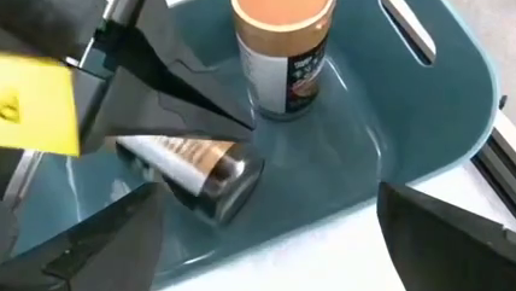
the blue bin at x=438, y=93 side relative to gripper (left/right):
Right.
